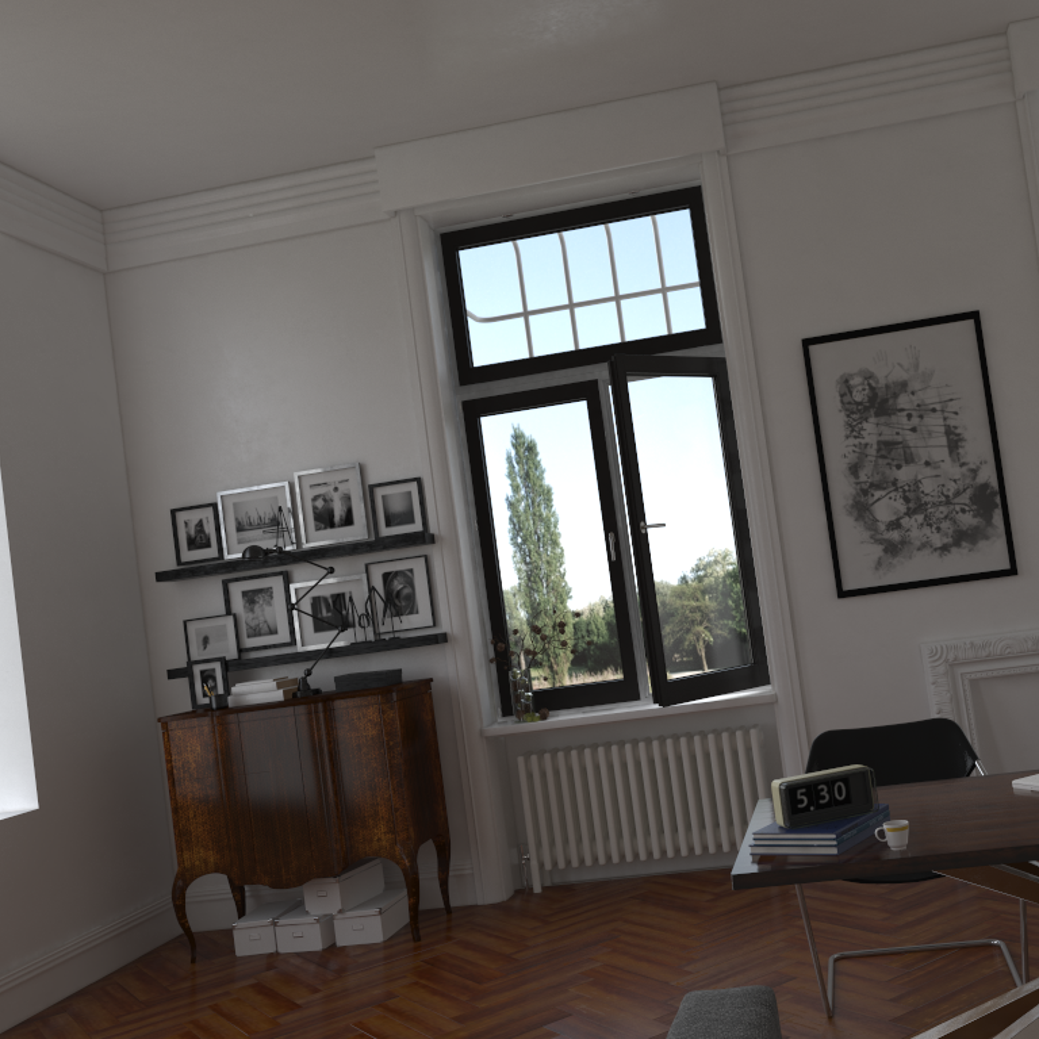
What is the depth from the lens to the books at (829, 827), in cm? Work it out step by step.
Edge pixels: (753, 838), (888, 817)
True size across the view ≈ 37.5 cm
Size in pixels = √((888 - 753)² + (838 - 817)²) = 137 px
Focal length ≈ 1200 px
Depth = focal length · true size / size in pixels = 1200 · 37.5 / 137 = 328.5 cm
